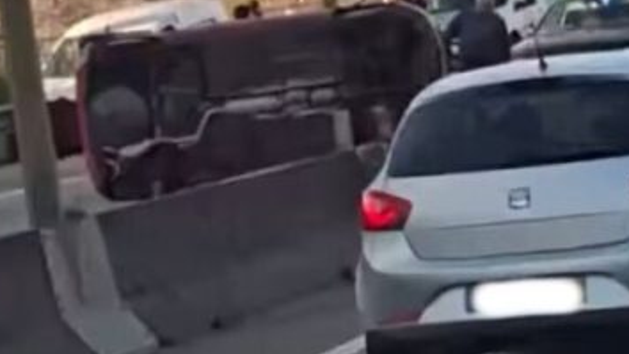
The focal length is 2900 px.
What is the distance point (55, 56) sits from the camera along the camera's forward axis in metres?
40.3

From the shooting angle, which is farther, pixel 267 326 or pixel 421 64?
pixel 421 64

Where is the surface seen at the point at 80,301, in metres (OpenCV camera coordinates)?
(-1.19, 0.63, 14.77)

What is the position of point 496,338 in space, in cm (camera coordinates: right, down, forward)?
(74, 66, 1175)

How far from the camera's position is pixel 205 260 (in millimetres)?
16498

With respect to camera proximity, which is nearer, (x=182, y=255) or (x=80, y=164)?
(x=182, y=255)

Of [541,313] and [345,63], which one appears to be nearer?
[541,313]

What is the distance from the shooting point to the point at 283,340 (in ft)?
50.8

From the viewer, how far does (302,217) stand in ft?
59.7

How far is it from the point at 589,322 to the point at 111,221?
4.46m

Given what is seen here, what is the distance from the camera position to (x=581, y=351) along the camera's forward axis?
13.7m

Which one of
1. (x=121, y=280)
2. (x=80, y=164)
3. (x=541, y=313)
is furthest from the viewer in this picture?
(x=80, y=164)

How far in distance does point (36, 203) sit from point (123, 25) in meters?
23.0

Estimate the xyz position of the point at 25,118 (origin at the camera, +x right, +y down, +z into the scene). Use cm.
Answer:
(-163, -33, 1647)

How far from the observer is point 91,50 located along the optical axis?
25290 millimetres

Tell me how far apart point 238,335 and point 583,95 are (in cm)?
423

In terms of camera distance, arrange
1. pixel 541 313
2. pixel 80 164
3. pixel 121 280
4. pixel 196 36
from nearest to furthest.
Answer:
pixel 541 313 < pixel 121 280 < pixel 196 36 < pixel 80 164

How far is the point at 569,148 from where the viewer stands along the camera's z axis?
12.0 metres

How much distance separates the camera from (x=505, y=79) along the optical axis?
1245 centimetres

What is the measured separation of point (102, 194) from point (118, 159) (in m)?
0.83

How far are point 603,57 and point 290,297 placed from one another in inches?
203

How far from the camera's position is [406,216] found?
12.0m

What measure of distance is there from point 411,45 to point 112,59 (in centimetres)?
259
